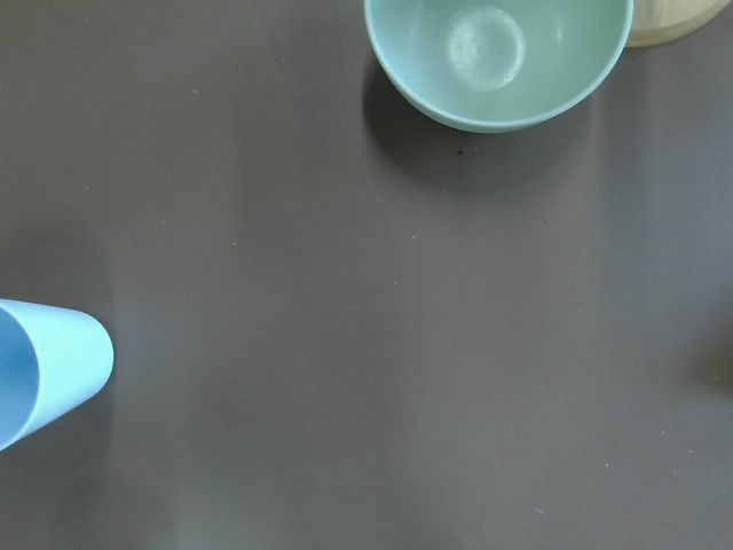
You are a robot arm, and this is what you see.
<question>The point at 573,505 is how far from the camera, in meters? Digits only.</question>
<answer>0.305</answer>
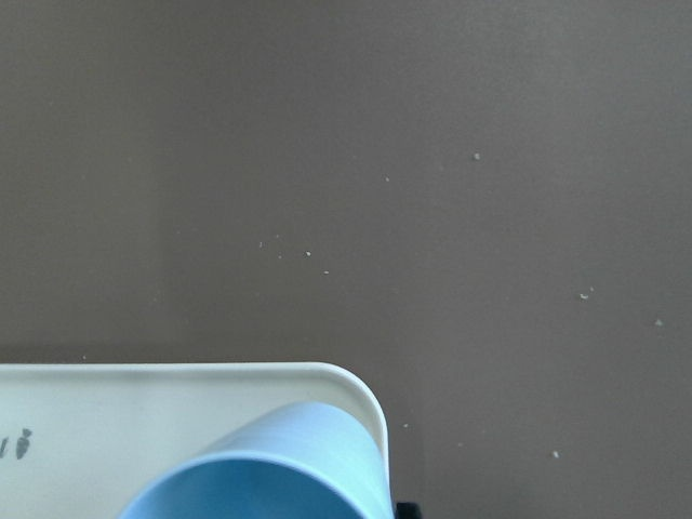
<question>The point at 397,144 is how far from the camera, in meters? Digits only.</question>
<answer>0.248</answer>
